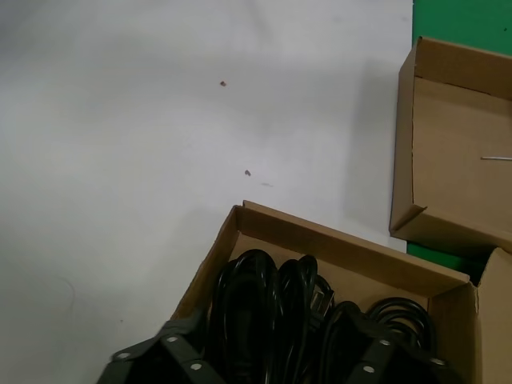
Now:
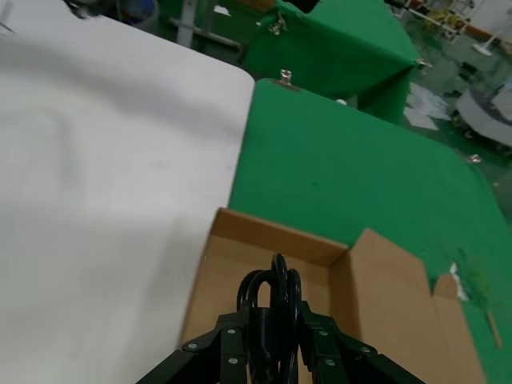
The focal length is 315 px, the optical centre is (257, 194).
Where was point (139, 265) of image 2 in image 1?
[342, 98]
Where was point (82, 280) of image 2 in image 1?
[297, 108]
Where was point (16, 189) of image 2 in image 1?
[226, 43]
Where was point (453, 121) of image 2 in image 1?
out of view
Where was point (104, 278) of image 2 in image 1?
[315, 107]
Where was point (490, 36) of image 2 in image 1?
out of view
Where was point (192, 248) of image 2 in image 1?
[386, 86]
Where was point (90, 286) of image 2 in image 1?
[305, 112]
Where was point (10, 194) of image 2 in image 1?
[223, 47]
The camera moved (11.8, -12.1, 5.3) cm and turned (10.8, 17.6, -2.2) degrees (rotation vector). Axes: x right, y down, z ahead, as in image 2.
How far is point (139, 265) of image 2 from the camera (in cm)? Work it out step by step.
In image 1: (342, 98)
Lens distortion: small
With the camera's turn undone = (342, 98) rotated by (-10.8, -17.6, 2.2) degrees = (244, 164)
Disparity in x = 244 - 139 = 105 px
Pixels from centre = 244 - 257 = -13 px
Depth = (focal length * move right - pixels from centre * move ahead) / disparity = (315 * 11.8 - (-13) * 5.3) / 105 = (3717 - (-68.9)) / 105 = 3785.9 / 105 = 36.1 cm
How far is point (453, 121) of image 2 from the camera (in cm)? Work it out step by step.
In image 1: out of view, so can't triangulate
Depth by eye ≈ 284.2 cm
